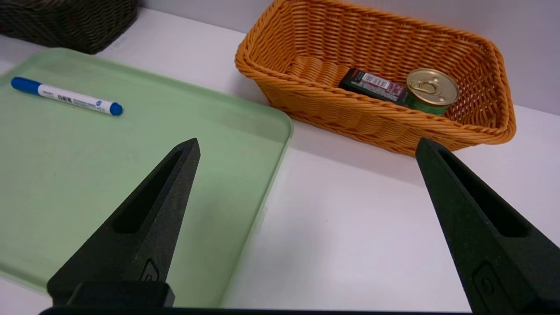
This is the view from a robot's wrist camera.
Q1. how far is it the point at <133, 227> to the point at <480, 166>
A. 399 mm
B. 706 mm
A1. A

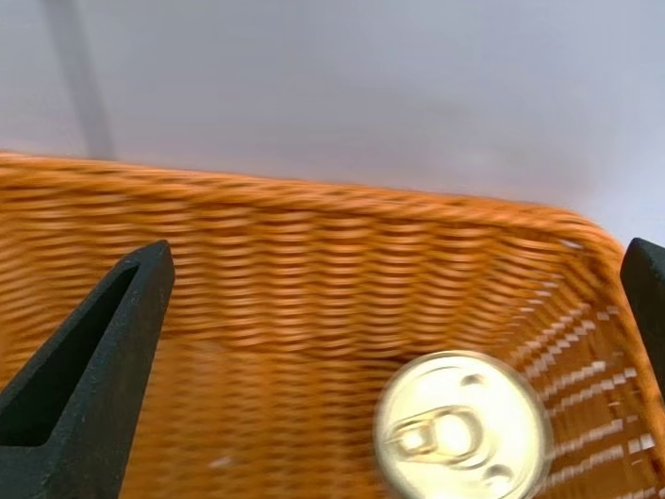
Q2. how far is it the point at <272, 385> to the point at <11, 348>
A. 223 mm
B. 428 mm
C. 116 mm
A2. C

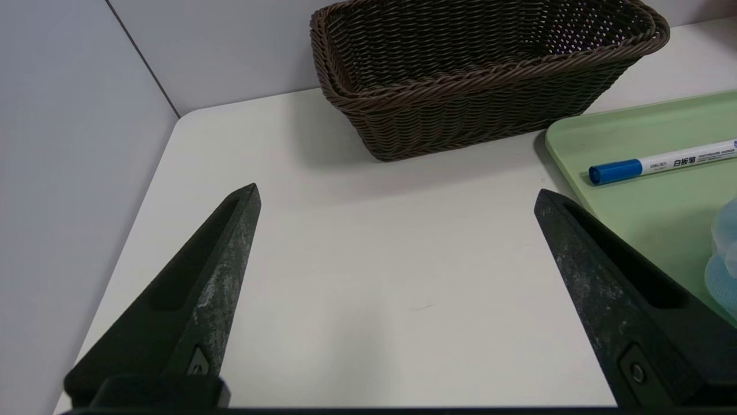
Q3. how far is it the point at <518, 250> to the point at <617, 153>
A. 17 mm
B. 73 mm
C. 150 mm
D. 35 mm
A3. C

